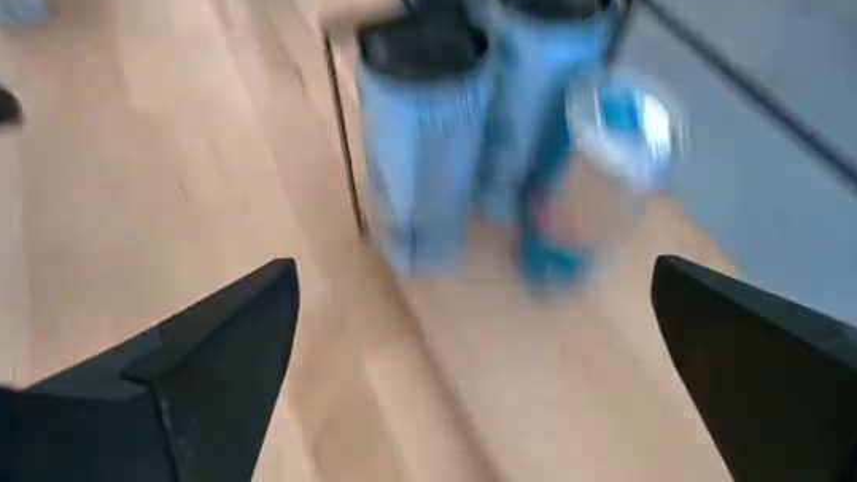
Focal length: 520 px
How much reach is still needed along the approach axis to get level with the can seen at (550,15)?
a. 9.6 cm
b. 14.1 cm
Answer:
b
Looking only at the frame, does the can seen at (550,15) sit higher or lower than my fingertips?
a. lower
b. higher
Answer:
b
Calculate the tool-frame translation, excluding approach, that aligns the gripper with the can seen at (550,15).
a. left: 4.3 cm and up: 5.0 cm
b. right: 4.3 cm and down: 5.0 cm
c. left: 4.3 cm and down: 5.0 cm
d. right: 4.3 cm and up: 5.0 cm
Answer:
d
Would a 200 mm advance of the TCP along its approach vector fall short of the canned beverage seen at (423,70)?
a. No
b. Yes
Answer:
a
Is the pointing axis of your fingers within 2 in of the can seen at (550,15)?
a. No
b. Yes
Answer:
a
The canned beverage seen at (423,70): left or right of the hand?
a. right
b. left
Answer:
b
